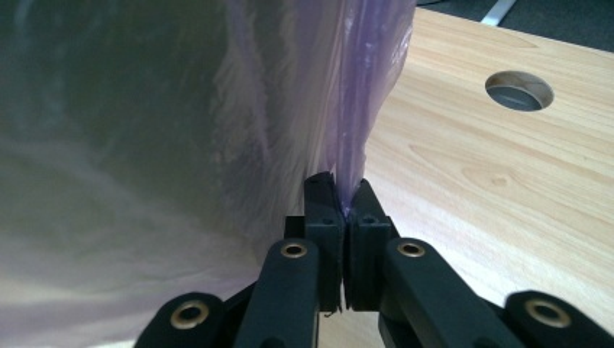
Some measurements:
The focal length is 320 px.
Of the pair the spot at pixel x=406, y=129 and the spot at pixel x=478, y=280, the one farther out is the spot at pixel x=406, y=129.
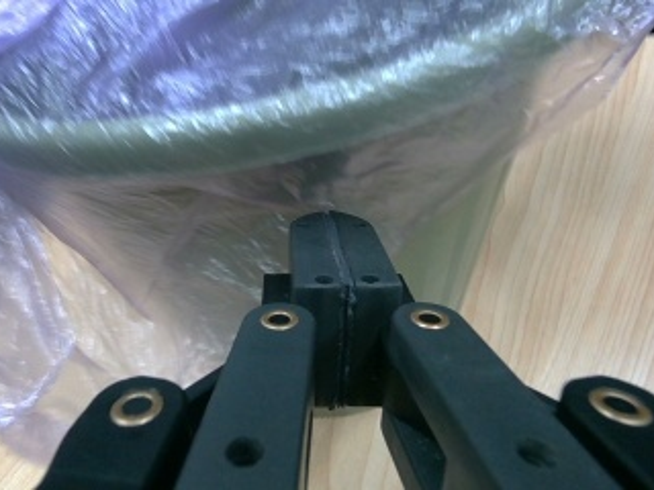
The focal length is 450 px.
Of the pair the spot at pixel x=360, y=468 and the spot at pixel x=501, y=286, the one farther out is the spot at pixel x=501, y=286.
